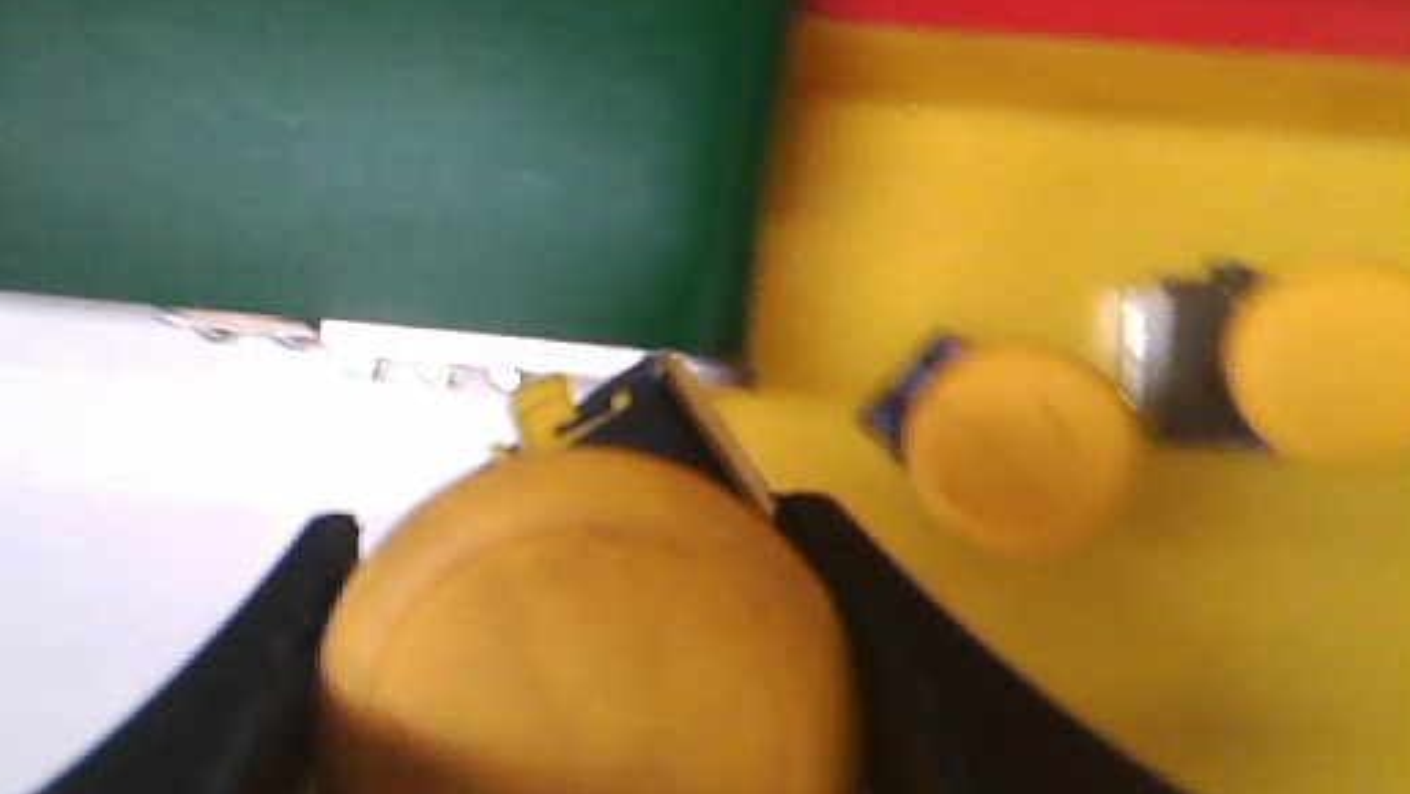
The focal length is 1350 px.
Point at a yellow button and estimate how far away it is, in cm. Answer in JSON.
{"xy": [1025, 444], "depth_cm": 23.1}
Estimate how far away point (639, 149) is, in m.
0.250
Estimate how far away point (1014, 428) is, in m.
0.232
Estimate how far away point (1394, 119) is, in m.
0.294
